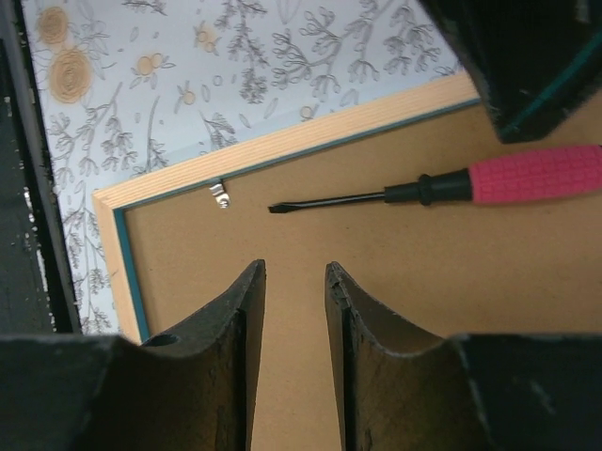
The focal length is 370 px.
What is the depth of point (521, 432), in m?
0.030
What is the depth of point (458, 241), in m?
0.192
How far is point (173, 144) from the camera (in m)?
0.246
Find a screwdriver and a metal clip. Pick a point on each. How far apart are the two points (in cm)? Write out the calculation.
Screwdriver: pixel (540, 174), depth ≈ 16.4 cm
Metal clip: pixel (218, 192), depth ≈ 22.6 cm
Gap in the image plane ≈ 15.8 cm
Depth gap = 22.6 − 16.4 = 6.2 cm
Distance = √(gap in the image plane² + depth gap²) = √(15.8² + 6.2²) = 17.0 cm
